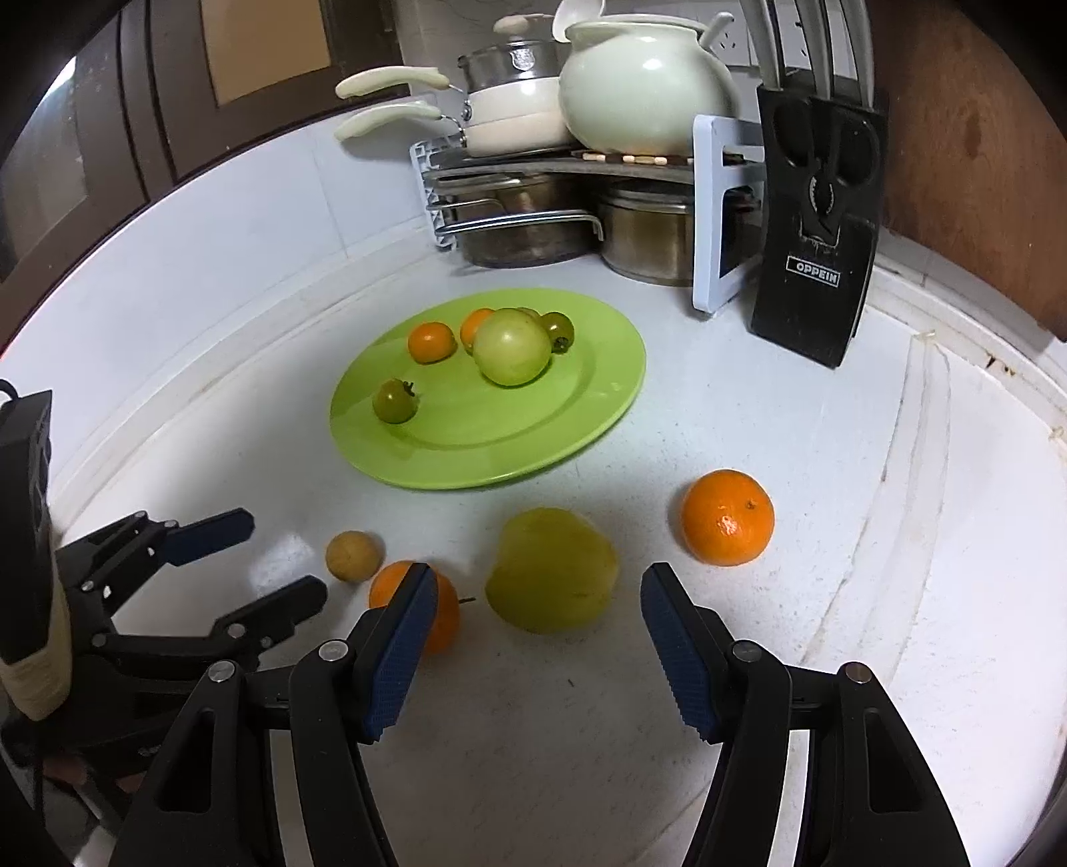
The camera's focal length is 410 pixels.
(1) Suppose someone insists the black knife block at pixel (820, 272) is not closer to the camera than the yellow-green fruit at pixel (553, 576). Are they right or wrong?
Solution: right
(2) If the yellow-green fruit at pixel (553, 576) stays put and the black knife block at pixel (820, 272) is nudged so they touch, which way is the black knife block at pixel (820, 272) nudged, left or right, as the camera sees it?
Solution: left
(3) Which way, right or left, should the view swing so the shot moves off the yellow-green fruit at pixel (553, 576) and onto the black knife block at pixel (820, 272)?
Solution: right
